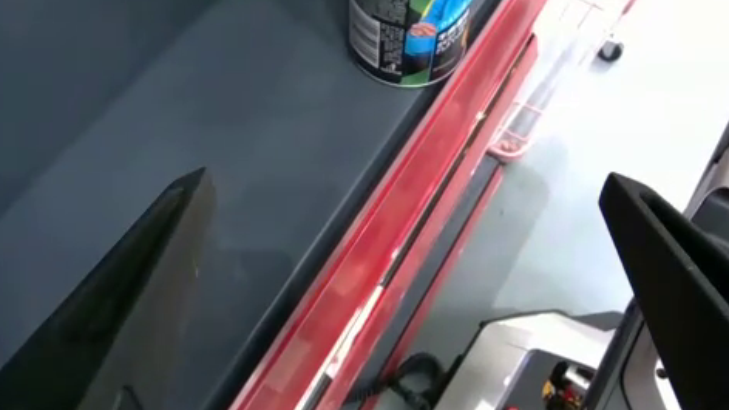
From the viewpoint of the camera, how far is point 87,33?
0.981ft

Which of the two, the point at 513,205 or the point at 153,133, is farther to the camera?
the point at 513,205

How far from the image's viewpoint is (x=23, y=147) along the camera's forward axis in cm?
26.6

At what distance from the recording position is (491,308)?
1201mm

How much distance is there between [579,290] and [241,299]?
3.849ft

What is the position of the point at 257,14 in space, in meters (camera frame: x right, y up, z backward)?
(-0.064, 0.114, -0.305)

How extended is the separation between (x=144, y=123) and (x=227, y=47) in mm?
65

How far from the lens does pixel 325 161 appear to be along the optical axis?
10.28 inches

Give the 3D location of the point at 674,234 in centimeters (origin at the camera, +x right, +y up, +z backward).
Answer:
(6.7, -0.6, -10.7)

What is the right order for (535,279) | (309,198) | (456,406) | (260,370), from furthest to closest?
(535,279) → (456,406) → (309,198) → (260,370)

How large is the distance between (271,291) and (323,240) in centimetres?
3.4

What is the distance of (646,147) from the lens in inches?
54.94

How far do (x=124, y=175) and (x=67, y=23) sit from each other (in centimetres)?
11.5

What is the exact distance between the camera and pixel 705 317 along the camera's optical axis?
90 mm

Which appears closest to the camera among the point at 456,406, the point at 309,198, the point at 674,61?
the point at 309,198

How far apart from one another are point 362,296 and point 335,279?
0.03 metres

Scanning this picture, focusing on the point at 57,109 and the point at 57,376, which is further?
the point at 57,109

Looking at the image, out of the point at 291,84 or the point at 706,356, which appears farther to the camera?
the point at 291,84

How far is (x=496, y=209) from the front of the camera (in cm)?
129.4

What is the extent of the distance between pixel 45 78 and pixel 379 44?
18.8 cm

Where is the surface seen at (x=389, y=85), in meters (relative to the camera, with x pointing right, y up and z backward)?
(0.014, 0.066, -0.283)

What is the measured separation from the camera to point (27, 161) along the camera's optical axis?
10.33 inches

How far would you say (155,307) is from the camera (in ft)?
0.31
